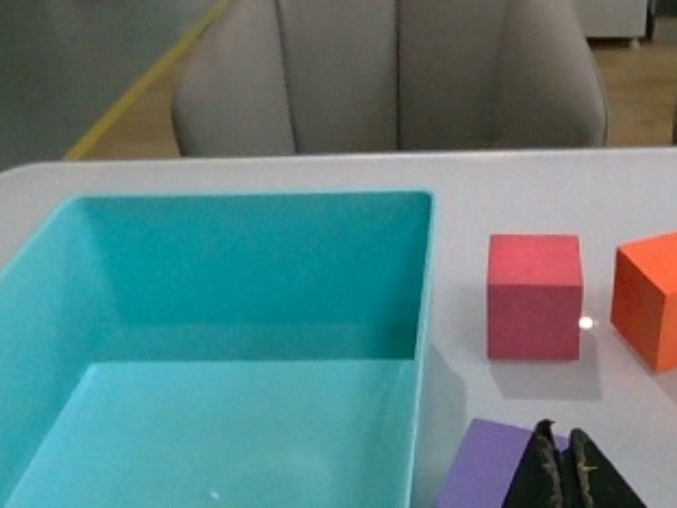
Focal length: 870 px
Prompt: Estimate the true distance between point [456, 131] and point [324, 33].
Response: 7.3 inches

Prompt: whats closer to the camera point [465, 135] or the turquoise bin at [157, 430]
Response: The turquoise bin at [157, 430]

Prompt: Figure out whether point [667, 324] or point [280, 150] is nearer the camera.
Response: Point [667, 324]

